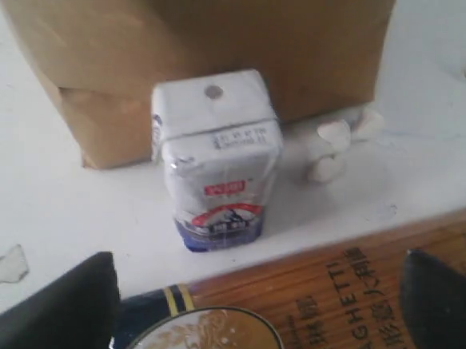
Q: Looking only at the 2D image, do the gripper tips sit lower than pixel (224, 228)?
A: yes
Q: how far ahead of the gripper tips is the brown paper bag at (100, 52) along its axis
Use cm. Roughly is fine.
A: 7
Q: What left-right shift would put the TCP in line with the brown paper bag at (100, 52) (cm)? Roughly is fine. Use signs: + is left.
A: +6
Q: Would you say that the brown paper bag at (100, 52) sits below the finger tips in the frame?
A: no
